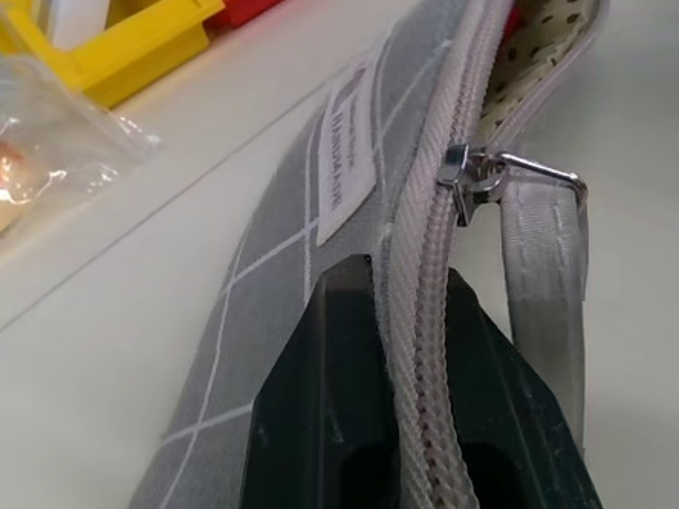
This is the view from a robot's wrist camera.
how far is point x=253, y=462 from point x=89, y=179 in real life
28.1 cm
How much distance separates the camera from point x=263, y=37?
39.9 cm
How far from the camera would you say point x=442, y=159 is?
8.3 cm
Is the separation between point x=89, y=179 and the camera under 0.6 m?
Yes
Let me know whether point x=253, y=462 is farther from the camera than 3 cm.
Yes
